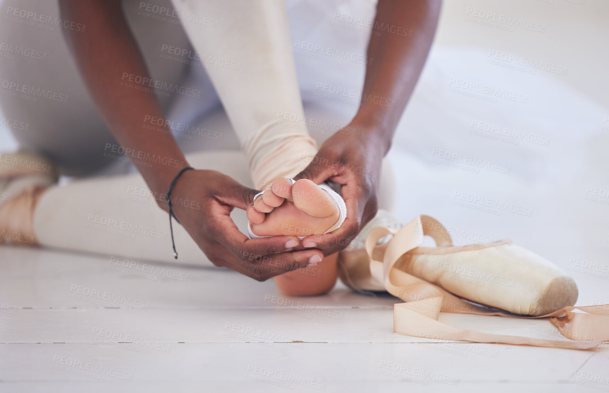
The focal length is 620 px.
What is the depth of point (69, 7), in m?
0.731
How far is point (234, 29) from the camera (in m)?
0.662
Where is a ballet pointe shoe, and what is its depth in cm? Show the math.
Position in the image: (457, 267)
Edge pixels: (342, 251), (576, 289)
Apparent size = √((576 - 342)² + (289 - 251)²) = 237 px
Physical size ≈ 22.5 cm
Distance from the camera = focal length × physical size / apparent size = 620 × 22.5 / 237 = 58.9 cm
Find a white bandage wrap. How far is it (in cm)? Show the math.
Position in the image: (332, 196)
Edge pixels: (247, 222), (345, 204)
Apparent size = √((345 - 247)² + (222 - 204)²) = 100 px
Physical size ≈ 8.3 cm
Distance from the camera = focal length × physical size / apparent size = 620 × 8.3 / 100 = 51.5 cm
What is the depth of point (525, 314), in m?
0.559
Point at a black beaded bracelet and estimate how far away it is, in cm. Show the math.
Position in the image: (171, 210)
Edge pixels: (173, 256), (183, 168)
Apparent size = √((183 - 173)² + (256 - 168)²) = 89 px
Physical size ≈ 8.9 cm
Distance from the camera = focal length × physical size / apparent size = 620 × 8.9 / 89 = 62.0 cm
